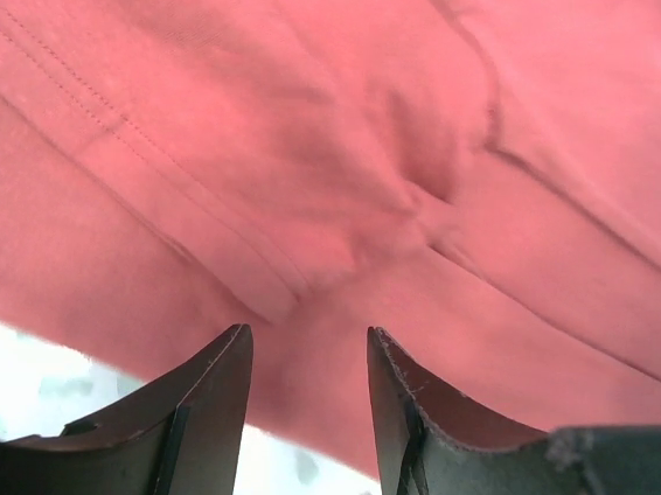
- Which sits closer to the camera, the surface at (286,397) or the surface at (111,431), in this frame? Answer in a sentence.
- That's the surface at (111,431).
- Which sits closer to the camera, the surface at (92,437) or the surface at (326,493), in this frame? Answer in a sentence.
- That's the surface at (92,437).
- Please tell me the depth of the surface at (174,265) as seen from the camera. Answer in inches. Tell me briefly.
- 6.7 in or so.
- how far away is the surface at (392,143) from the camera in this shot
Answer in inches. Tell me briefly.
- 7.0 in or so.
- I'd like the distance from the camera to the surface at (477,140). Answer in inches. Answer in a sentence.
- That's 7.4 in.
- For the log: distance between the surface at (111,431) and the surface at (392,143), in inches? Tell me briefly.
- Straight line: 5.6 in.
